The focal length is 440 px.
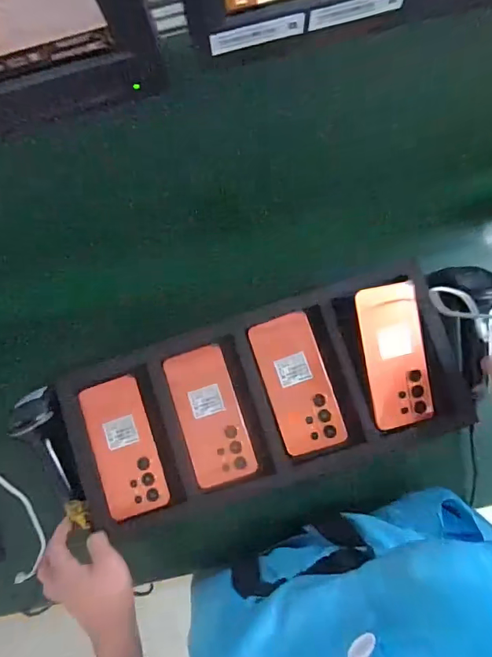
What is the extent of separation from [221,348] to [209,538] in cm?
23.0

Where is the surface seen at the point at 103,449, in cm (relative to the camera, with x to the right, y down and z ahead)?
(-18.0, 15.3, 55.1)

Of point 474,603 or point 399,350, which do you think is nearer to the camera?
point 474,603

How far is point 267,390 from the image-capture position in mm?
550

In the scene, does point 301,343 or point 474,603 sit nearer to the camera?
point 474,603

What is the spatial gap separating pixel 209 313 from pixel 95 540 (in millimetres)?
286

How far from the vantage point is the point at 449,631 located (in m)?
0.248

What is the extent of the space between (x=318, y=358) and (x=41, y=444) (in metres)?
0.365

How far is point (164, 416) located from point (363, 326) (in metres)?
0.272

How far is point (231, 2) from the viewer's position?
0.560 ft

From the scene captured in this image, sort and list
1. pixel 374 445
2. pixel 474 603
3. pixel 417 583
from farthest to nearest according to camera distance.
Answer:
pixel 374 445
pixel 417 583
pixel 474 603

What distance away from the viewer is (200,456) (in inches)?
21.50

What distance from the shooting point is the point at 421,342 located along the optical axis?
530mm

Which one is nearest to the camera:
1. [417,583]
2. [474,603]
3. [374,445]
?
[474,603]

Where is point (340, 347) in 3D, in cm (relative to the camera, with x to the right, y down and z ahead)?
(11.8, 2.4, 54.7)

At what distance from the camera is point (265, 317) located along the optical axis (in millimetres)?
555

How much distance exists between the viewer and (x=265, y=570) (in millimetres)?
475

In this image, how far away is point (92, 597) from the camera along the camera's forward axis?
427 millimetres

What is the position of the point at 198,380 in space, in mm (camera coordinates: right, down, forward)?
(-60, 66, 559)

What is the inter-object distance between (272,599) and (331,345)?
29.5 centimetres

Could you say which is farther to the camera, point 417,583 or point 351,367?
point 351,367

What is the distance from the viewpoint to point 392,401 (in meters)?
0.529

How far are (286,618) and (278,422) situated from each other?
25.2cm
